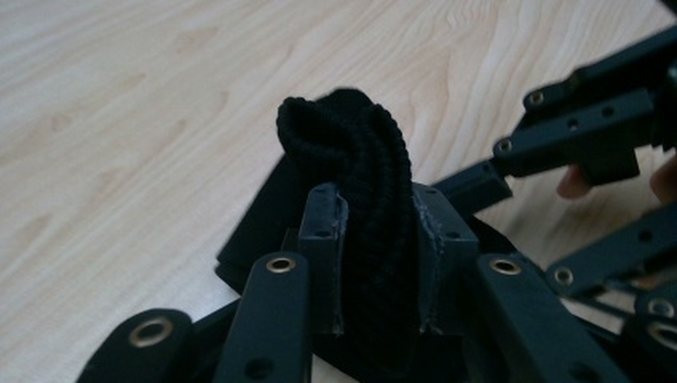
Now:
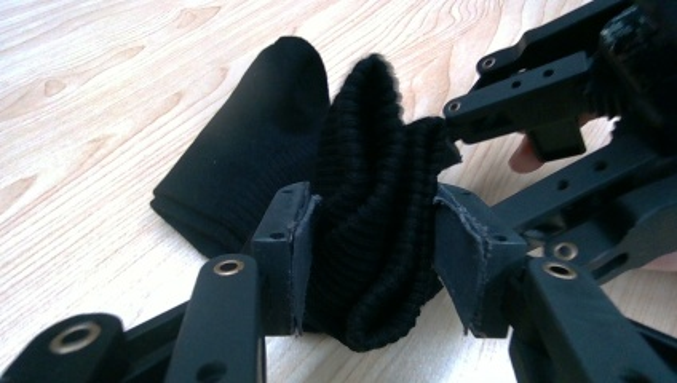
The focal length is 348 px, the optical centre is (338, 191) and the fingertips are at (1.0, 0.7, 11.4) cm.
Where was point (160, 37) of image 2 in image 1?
[160, 64]
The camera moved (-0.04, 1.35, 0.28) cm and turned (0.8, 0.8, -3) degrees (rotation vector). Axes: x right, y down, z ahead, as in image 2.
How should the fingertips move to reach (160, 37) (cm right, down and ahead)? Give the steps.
Match in image 1: (160, 64)
Lens distortion: small
With the camera's turn undone = (160, 64) rotated by (-0.8, -0.8, 3) degrees = (162, 59)
Shift in y = 59 - 37 = 22 px
Pixels from centre = 59 - 191 = -132 px
Depth = (focal length * move down - pixels from centre * move ahead) / shift = (348 * 1.35 - (-132) * 0.28) / 22 = (469.8 - (-36.96)) / 22 = 506.76 / 22 = 23.0 cm
Right of the camera ≈ -11.9 cm
Down from the camera ≈ -10.3 cm
Offset = (right, down, depth) - fingertips = (-11.9, -10.3, 23.0) - (1.0, 0.7, 11.4) = (-12.9, -11.0, 11.6) cm
Between the fingers? no
